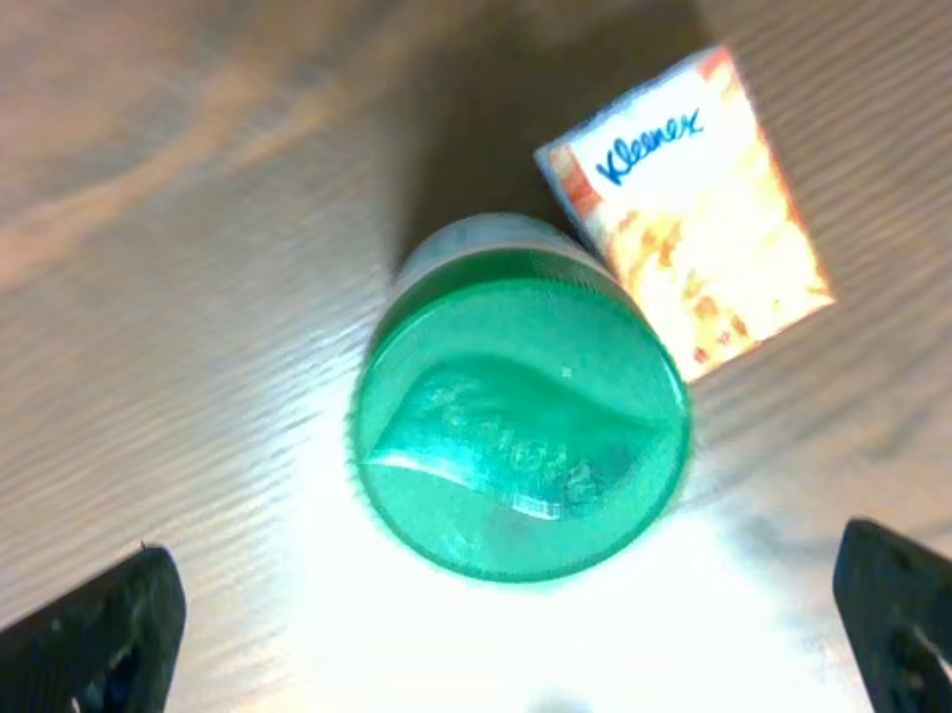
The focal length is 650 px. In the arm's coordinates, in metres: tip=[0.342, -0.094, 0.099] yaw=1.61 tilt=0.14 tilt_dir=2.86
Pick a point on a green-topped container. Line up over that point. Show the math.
Green-topped container: pixel (522, 417)
Spot straight below the gripper: (485, 499)
Gap right in the image ≈ 0.007 m
Gap up in the image ≈ 0.016 m
Image right, in the arm's axes = (cos(yaw), sin(yaw)) = (cos(1.61), sin(1.61)) = (-0.039, 0.999)
Image up, in the arm's axes = (-sin(yaw), cos(yaw)) = (-0.999, -0.039)
Move = gap right · image right + gap up · image up = 0.007 · (-0.039, 0.999) + 0.016 · (-0.999, -0.039) = (-0.016, 0.006) m
Goal = tip + move = (0.342, -0.094) + (-0.016, 0.006) = (0.326, -0.088) m
Distance to move = √((-0.016)² + 0.006²) = 0.017 m
Lined up already (within 0.02 m)? 0.017 < 0.02, so yes
